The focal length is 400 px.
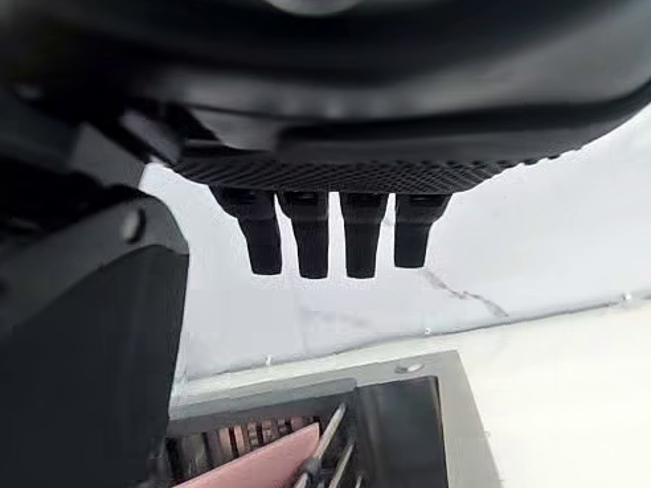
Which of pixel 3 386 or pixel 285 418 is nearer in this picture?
pixel 3 386

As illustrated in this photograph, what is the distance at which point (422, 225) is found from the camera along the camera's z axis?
0.124 m

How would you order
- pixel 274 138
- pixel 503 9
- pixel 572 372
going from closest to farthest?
pixel 503 9 < pixel 274 138 < pixel 572 372

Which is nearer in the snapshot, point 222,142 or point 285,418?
point 222,142

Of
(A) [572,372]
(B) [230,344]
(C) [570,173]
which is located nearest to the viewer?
(A) [572,372]

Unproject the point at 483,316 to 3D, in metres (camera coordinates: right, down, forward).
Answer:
(0.190, 0.088, 0.466)

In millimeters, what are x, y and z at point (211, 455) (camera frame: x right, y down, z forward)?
(-110, 206, 401)

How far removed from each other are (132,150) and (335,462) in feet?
0.897

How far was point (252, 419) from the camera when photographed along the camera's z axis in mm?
383

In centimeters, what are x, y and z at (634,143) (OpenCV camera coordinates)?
(32.8, -10.7, 39.9)

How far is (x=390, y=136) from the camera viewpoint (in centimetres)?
6.6

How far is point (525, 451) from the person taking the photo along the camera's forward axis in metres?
0.219

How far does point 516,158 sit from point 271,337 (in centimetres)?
52.4

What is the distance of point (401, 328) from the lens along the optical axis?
0.500 m

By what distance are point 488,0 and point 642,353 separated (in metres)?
0.352

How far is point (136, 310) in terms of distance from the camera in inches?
2.56

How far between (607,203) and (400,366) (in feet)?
0.945

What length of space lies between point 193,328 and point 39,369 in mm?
581

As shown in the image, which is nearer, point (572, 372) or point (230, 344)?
point (572, 372)

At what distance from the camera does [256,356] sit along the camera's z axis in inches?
22.58

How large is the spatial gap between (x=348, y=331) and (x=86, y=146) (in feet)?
1.585

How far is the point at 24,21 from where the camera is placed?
4.9 centimetres

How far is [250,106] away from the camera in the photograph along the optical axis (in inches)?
2.41
